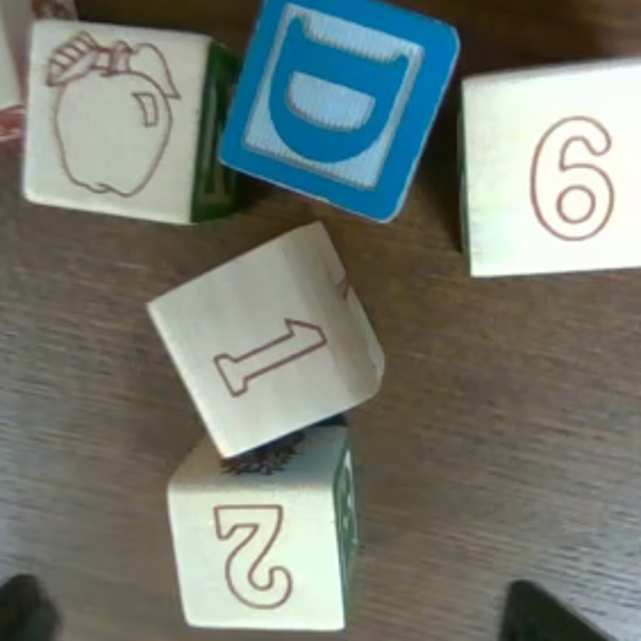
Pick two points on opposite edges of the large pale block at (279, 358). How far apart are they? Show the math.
True size ~ 3.0 cm
Endpoints: (233, 262), (311, 423)
Size in pixels = sqrt((311 - 233)**2 + (423 - 262)**2) = 179 px
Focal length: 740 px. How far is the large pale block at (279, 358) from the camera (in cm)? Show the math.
Depth = focal length * true size / size in pixels = 740 * 3.0 / 179 = 12.4 cm
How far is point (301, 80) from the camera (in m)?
0.113
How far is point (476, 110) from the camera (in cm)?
10.9
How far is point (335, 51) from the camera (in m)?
0.110
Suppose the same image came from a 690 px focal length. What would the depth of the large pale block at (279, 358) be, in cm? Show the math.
Depth = focal length * true size / size in pixels = 690 * 3.0 / 179 = 11.6 cm
